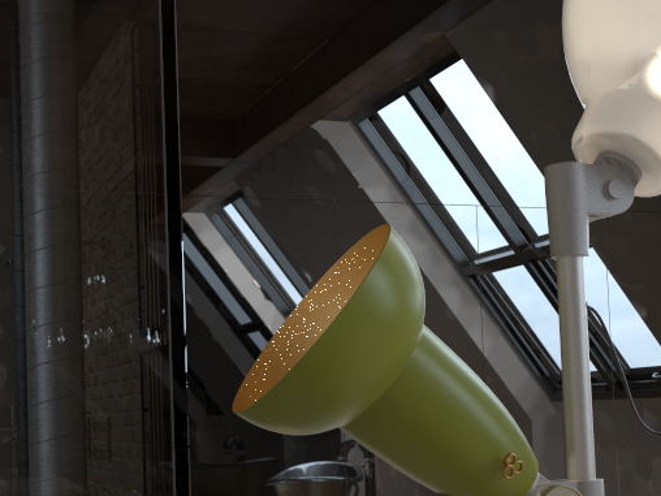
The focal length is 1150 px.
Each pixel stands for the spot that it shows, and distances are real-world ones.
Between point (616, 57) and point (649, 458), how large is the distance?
455 cm

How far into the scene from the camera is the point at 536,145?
5196mm

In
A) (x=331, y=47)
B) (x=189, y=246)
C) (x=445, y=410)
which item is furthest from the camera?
(x=331, y=47)

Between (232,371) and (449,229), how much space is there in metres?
1.15

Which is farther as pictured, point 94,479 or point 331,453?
point 331,453

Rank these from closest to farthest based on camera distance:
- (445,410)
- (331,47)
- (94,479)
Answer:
1. (445,410)
2. (94,479)
3. (331,47)

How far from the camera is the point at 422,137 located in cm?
499

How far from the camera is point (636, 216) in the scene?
5.34 m

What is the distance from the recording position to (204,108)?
4.64 metres

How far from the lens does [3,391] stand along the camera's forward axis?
1.50 metres

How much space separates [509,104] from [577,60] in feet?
13.9

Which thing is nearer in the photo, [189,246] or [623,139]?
[623,139]

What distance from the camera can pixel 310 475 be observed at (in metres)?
4.58

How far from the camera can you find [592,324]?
5.17m

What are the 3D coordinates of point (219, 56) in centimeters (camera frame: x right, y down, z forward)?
(-44, -76, 470)

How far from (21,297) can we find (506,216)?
12.9 feet

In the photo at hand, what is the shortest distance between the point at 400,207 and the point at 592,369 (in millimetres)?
1160

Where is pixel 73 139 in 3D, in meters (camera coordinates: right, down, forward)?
(-0.22, -0.09, 0.98)

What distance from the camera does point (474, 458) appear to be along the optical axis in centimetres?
84

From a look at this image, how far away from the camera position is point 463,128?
507 centimetres

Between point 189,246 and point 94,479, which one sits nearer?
point 94,479

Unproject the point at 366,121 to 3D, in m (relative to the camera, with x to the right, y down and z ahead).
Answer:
(0.15, -0.53, 4.90)

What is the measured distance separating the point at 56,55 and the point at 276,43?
149 inches
